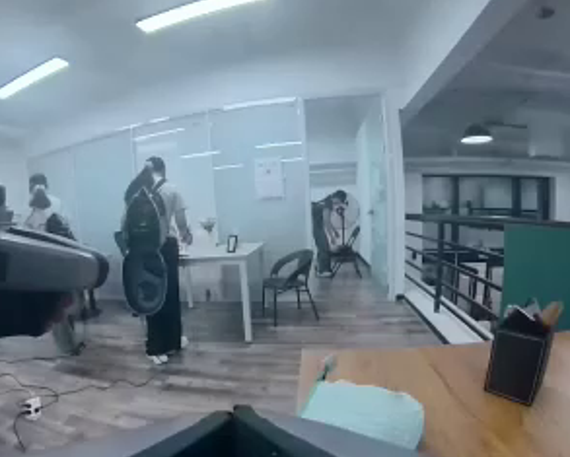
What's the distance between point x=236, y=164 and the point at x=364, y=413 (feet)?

10.6 feet

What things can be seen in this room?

People, tables, chairs, a pen holder, a pale green cloth, railings, ceiling lights.

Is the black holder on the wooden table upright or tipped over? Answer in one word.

Upright

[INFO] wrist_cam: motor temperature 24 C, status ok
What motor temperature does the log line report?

24 C

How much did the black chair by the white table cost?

Can't tell from the photo.

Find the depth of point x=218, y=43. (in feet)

10.4 feet

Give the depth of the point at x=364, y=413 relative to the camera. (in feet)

1.1 feet

